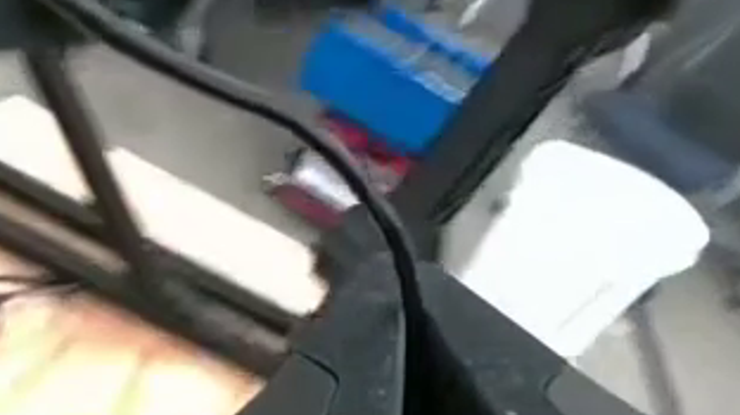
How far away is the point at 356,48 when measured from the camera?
192.0 centimetres

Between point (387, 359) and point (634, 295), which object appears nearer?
point (387, 359)

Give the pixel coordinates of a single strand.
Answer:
[406,352]

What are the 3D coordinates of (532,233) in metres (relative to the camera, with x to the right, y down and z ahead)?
(0.355, 0.055, 1.719)

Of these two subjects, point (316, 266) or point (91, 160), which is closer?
point (91, 160)

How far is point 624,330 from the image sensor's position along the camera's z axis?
2644 millimetres

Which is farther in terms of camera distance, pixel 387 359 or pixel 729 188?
pixel 729 188

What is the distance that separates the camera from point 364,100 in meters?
1.966

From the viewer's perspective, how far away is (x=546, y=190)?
1665 mm

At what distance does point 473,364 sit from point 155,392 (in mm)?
503

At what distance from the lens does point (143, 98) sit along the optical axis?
2235mm

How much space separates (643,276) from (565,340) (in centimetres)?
25.2

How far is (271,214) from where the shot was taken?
2.117 metres

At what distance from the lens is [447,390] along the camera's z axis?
82 millimetres

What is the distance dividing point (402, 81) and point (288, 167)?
537 mm

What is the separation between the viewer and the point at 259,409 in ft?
0.215

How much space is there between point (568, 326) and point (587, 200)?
32.4 centimetres

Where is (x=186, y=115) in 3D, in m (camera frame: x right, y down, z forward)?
(-0.557, -0.281, 2.283)
